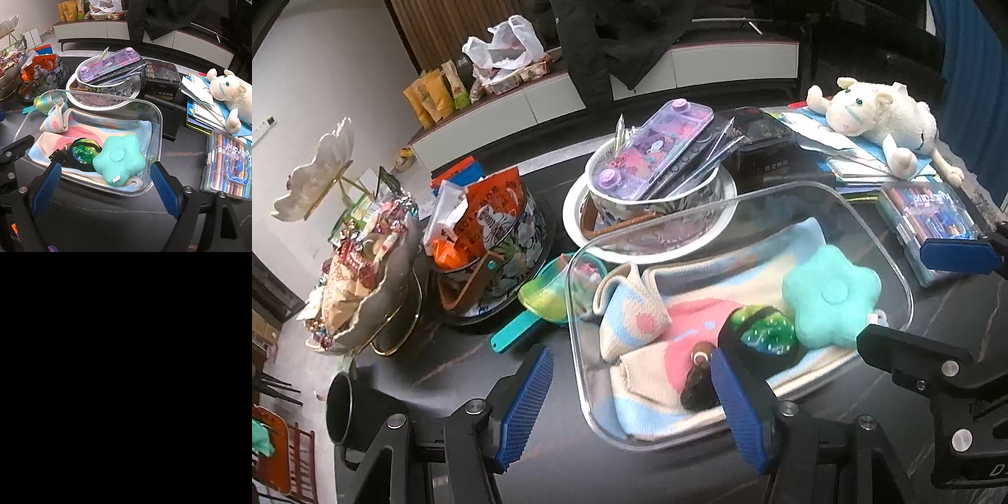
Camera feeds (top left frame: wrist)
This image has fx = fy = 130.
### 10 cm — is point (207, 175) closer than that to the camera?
nope

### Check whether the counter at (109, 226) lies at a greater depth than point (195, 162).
nope

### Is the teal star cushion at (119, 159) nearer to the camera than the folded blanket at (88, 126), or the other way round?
teal star cushion

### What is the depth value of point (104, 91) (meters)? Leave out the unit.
0.274

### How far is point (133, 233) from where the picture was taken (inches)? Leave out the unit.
7.2

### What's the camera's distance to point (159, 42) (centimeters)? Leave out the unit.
105.4

